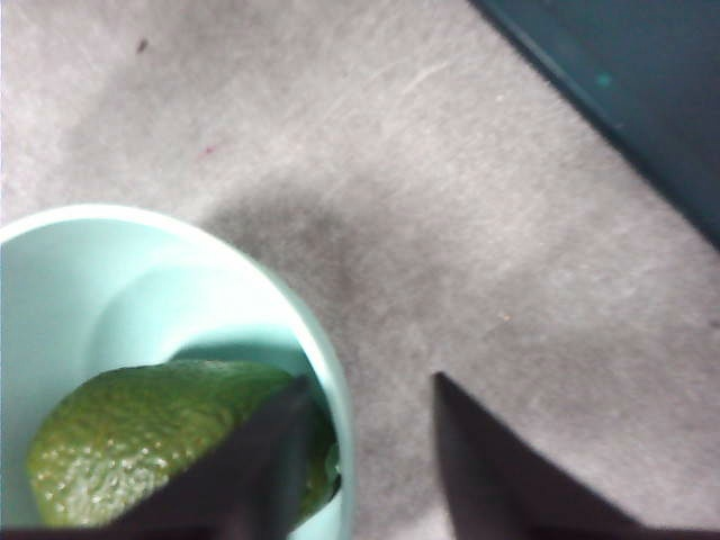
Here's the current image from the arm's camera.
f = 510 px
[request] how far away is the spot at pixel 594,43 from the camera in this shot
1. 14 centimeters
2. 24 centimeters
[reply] 1
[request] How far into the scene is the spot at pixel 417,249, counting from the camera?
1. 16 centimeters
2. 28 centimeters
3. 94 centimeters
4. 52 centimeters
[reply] 1
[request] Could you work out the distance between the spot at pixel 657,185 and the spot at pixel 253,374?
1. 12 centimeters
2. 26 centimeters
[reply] 1
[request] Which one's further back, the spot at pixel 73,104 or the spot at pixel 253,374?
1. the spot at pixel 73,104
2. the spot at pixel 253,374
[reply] 1
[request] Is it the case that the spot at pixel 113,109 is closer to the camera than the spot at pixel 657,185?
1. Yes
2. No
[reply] 2
